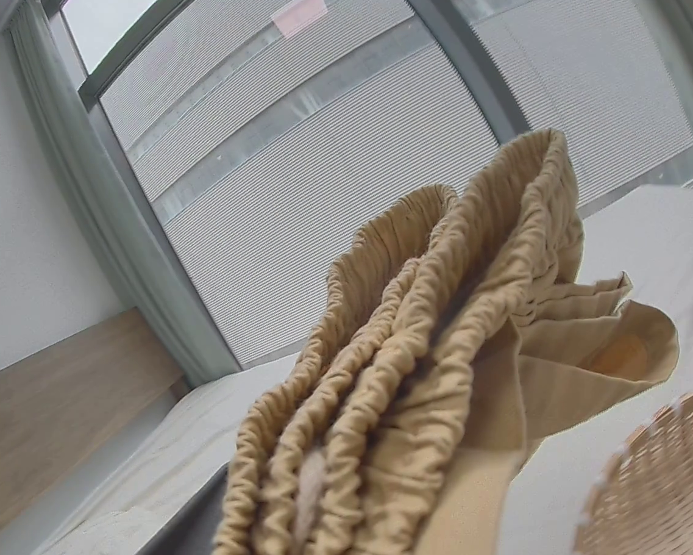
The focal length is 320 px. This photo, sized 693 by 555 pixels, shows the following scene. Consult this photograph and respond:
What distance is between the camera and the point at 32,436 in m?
0.58

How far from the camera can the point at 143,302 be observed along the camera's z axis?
3.895ft

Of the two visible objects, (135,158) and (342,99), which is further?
(135,158)

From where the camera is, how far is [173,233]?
4.284ft

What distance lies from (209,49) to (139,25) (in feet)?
1.33

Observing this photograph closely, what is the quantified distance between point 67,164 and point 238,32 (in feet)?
3.19

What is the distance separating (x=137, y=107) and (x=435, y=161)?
134.8 cm

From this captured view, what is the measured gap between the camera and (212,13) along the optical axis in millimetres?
1039

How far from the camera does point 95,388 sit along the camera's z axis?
86.7 centimetres

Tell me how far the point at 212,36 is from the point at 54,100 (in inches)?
32.09

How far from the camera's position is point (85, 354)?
0.90 metres

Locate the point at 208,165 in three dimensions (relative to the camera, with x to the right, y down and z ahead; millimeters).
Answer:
(-568, -482, 1217)

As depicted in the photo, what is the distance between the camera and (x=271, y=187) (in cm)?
120.3

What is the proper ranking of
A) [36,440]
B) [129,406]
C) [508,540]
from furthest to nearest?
[129,406] > [36,440] > [508,540]

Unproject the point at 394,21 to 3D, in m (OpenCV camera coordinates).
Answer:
(0.208, -0.941, 1.002)

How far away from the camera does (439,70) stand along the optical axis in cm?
103.6

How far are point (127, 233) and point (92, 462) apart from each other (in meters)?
0.90

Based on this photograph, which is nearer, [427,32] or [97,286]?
[427,32]

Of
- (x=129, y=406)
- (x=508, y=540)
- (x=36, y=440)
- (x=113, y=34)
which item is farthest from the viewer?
(x=113, y=34)

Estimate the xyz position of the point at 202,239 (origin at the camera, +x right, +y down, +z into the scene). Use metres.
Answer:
(-0.626, -0.171, 1.292)

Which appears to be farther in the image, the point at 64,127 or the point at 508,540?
the point at 64,127

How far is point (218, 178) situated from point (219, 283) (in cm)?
45.8

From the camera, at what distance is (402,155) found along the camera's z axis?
3.680 feet
